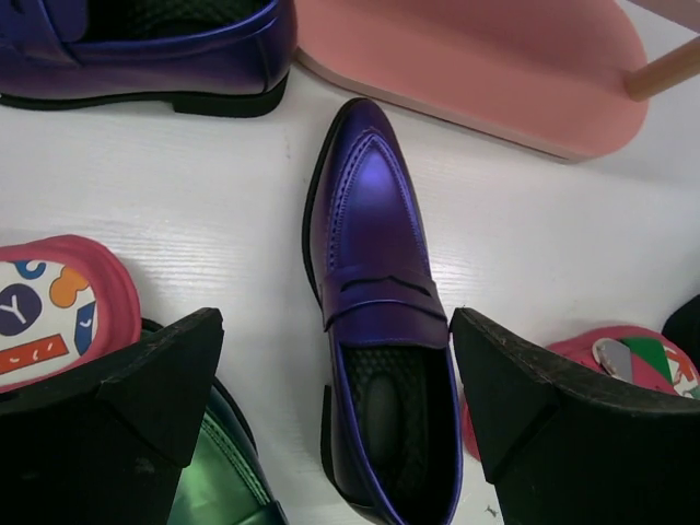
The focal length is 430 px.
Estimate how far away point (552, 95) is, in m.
0.391
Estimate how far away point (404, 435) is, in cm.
31.1
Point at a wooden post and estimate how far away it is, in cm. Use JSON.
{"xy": [676, 66], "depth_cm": 37.6}
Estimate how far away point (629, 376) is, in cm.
33.7
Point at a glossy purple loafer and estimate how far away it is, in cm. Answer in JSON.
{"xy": [389, 432], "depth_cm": 30.9}
